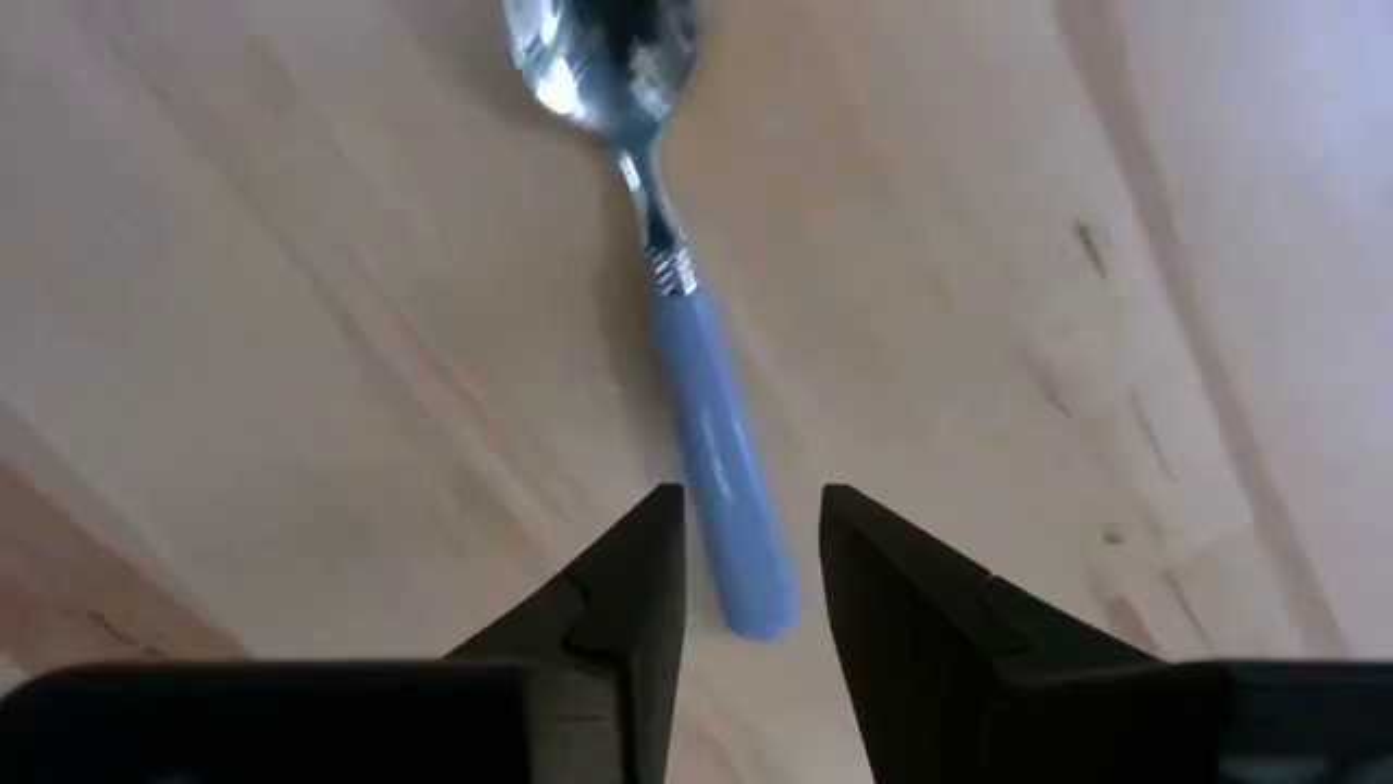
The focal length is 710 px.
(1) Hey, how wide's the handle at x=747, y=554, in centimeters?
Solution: 1.6 cm
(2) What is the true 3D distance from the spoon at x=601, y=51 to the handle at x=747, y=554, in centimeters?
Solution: 11.0 cm
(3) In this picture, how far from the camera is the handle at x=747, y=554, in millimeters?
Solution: 164 mm
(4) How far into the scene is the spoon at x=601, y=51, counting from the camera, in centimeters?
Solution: 12.9 cm
